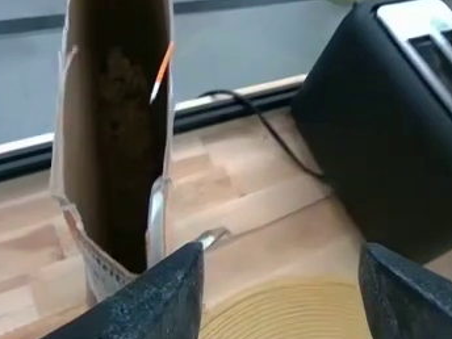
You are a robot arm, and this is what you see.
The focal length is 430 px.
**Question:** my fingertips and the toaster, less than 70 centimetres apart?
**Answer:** Yes.

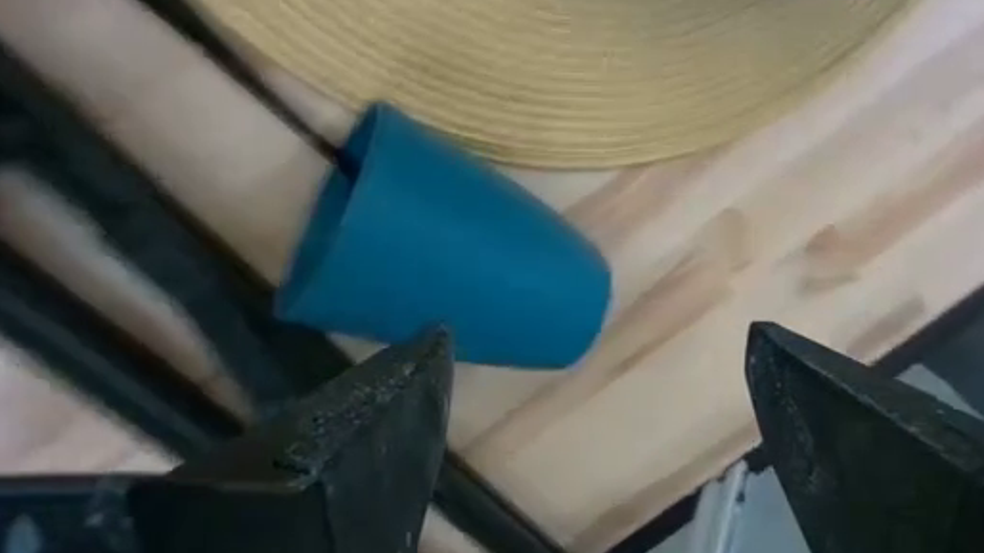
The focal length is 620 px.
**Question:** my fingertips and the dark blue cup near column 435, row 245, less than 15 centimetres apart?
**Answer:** Yes.

